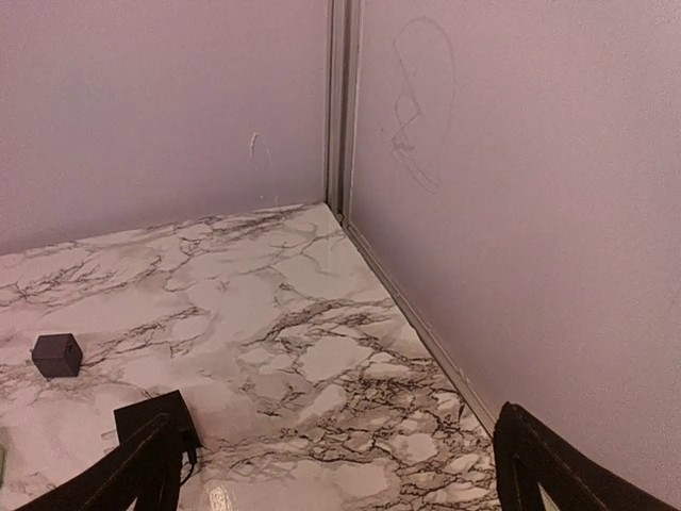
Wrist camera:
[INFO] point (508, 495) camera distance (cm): 8.0
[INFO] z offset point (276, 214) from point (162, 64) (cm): 11.2
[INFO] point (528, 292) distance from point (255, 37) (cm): 39.0
